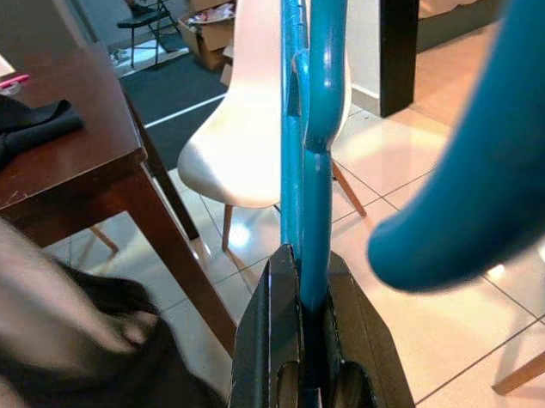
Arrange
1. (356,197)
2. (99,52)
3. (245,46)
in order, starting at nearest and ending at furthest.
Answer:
(99,52)
(245,46)
(356,197)

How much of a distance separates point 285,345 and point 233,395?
1.2 cm

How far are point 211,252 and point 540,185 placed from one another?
130.1 cm

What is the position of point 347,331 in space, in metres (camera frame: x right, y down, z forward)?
(0.015, 0.025, 0.068)

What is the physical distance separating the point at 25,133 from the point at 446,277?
48.8 cm

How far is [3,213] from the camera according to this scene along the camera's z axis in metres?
0.309

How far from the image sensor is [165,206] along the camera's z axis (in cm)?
40.3

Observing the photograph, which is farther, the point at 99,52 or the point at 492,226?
the point at 99,52

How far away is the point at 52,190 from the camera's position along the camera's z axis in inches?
12.84

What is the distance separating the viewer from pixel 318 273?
72 millimetres

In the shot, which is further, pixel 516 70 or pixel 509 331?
pixel 509 331

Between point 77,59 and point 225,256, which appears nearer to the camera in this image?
point 77,59

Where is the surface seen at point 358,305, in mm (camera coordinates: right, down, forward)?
(18, 22, 75)

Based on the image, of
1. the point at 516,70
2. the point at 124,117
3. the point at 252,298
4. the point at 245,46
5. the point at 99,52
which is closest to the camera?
the point at 516,70

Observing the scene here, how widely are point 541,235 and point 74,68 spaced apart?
0.807 metres

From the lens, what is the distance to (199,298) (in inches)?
19.77

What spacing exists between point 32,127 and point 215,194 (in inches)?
17.55

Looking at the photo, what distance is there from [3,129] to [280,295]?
498 mm

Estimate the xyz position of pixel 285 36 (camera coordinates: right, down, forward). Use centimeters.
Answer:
(0.5, -6.7, 13.7)

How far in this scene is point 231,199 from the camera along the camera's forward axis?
80.9 centimetres

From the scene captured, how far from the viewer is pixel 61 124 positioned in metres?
0.417

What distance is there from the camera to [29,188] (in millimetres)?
332

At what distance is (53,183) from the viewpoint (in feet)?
1.081
